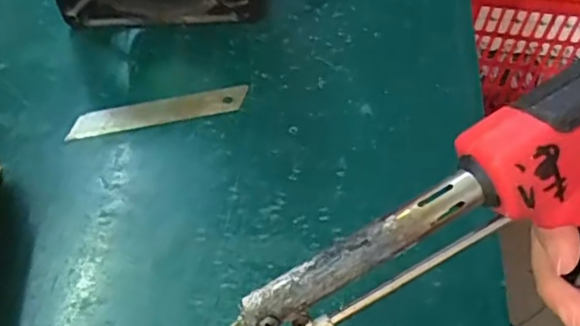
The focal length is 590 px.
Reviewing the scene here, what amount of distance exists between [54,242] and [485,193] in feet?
0.689

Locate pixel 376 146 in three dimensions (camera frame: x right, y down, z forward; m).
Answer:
(0.047, -0.009, 0.321)

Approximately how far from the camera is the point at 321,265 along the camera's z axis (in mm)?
184

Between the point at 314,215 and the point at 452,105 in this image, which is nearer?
the point at 314,215

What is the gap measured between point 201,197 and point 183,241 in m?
0.026

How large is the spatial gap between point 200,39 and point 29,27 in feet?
0.353

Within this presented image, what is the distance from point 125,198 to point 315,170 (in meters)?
0.099

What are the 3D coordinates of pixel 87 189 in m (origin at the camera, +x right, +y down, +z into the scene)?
(-0.105, 0.014, 0.306)

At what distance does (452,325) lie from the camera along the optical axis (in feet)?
0.863

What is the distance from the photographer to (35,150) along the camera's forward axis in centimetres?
32.0

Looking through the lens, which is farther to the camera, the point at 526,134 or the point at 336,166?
the point at 336,166

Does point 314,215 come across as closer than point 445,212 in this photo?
No

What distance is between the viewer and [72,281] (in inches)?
11.02

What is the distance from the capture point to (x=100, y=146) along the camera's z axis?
320 millimetres

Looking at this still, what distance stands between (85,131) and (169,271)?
0.099 m

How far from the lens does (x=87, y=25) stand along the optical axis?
1.217ft

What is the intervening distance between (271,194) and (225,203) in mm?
24

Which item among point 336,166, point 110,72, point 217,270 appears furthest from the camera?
point 110,72

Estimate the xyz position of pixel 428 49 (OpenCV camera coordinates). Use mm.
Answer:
(83, -69, 354)

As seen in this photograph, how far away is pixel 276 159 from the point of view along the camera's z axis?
1.034 feet

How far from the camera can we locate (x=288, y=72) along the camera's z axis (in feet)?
1.149

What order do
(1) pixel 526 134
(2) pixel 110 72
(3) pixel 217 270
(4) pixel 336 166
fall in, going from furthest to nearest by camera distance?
(2) pixel 110 72
(4) pixel 336 166
(3) pixel 217 270
(1) pixel 526 134

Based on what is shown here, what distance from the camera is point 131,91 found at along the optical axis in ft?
1.126
